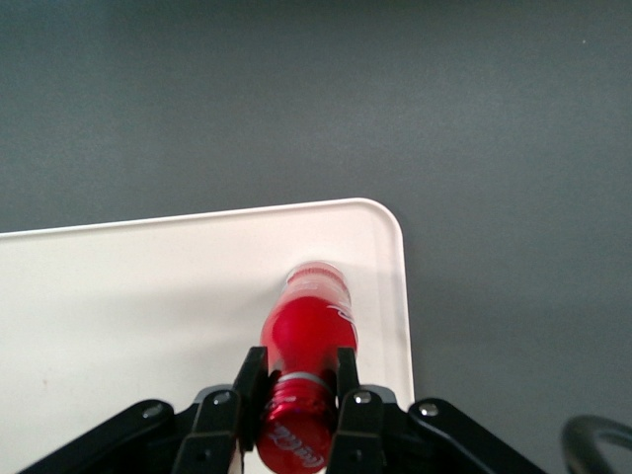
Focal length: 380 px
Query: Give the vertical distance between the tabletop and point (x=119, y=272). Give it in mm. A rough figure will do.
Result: Measured up from the tabletop, point (x=119, y=272) is at 0 mm.
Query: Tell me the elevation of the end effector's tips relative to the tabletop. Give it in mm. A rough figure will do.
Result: The tool tip's height over the tabletop is 155 mm.
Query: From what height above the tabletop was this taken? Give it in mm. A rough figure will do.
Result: The camera is 305 mm above the tabletop.
